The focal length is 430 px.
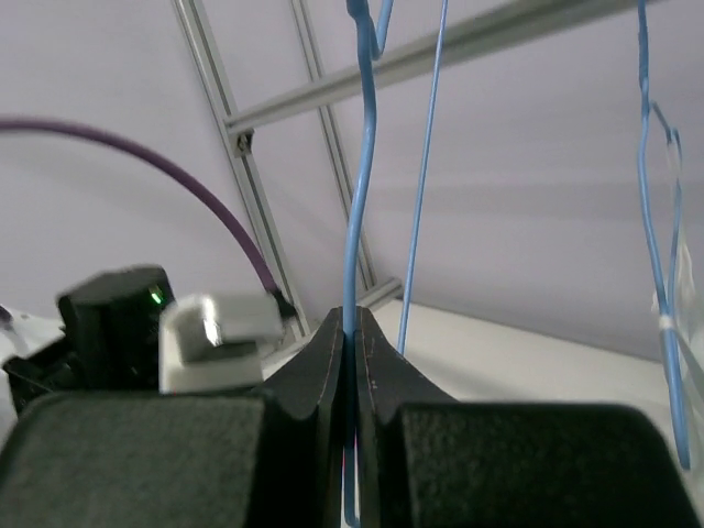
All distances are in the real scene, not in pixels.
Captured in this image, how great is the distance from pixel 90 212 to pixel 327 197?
511 millimetres

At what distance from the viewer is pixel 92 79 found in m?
0.699

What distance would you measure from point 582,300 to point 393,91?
52.3 cm

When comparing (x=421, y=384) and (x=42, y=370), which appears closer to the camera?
(x=421, y=384)

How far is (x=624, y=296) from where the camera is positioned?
679 mm

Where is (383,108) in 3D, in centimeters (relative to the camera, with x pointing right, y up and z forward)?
(6.2, 33.1, 87.8)

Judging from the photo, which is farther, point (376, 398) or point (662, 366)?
point (662, 366)

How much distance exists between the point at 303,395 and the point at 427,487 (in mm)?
50

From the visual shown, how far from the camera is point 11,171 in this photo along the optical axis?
648 millimetres

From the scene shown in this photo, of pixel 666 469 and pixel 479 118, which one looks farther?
pixel 479 118

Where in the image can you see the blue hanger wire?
(361, 187)

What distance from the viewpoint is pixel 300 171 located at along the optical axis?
0.991 metres

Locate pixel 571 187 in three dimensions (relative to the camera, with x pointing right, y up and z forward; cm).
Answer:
(34.3, 12.9, 67.1)

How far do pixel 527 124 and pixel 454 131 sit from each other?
14.1cm

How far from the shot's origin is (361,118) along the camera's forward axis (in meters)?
0.944

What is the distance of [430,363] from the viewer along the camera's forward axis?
0.789 metres

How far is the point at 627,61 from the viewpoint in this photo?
549mm

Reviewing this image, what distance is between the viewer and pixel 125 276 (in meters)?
0.271
